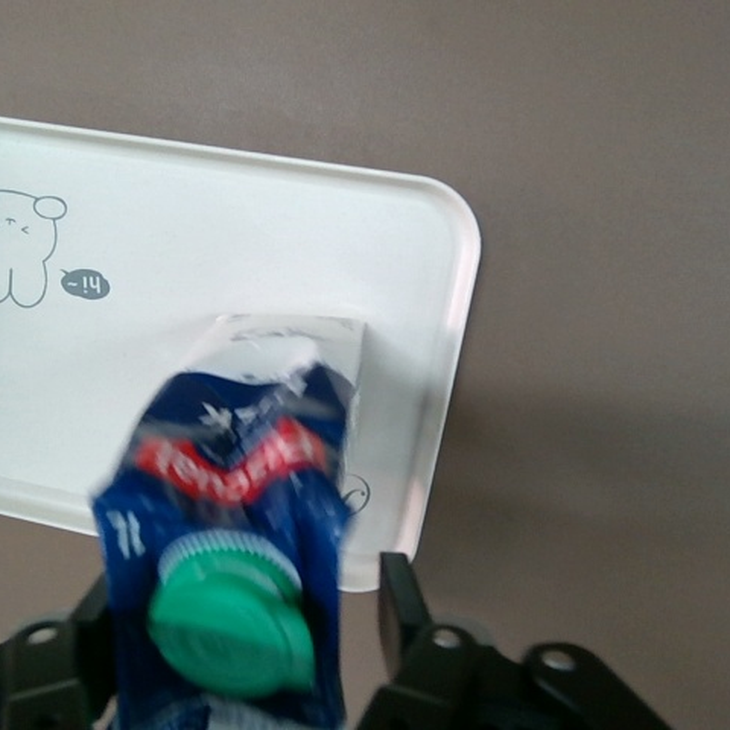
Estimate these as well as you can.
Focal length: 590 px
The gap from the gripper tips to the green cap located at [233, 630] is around 59 millimetres.
